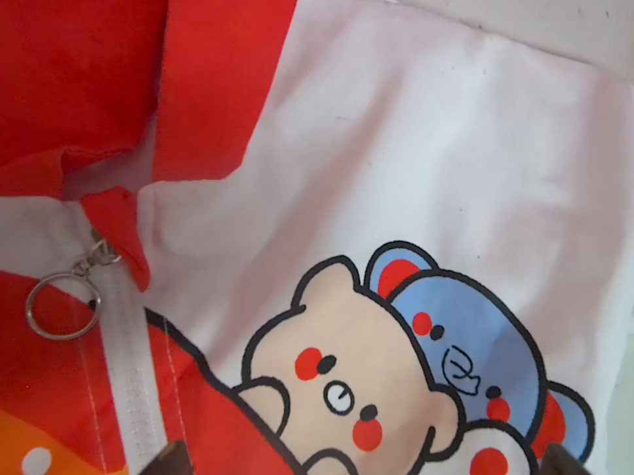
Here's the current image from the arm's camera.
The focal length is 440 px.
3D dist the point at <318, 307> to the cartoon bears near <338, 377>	3 centimeters
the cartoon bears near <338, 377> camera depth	18 centimeters
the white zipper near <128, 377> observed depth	16 centimeters
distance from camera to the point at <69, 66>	16 centimeters
